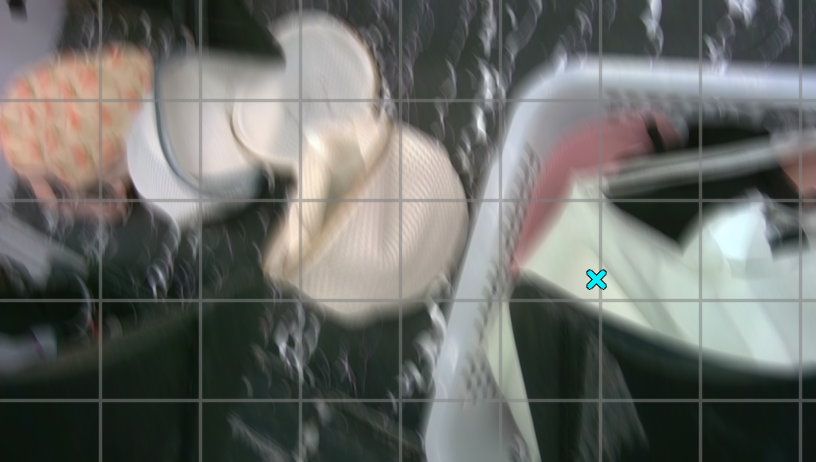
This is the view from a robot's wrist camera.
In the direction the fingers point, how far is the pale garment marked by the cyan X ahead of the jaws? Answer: 33 mm
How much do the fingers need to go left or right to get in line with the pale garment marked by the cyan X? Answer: Right: 104 mm
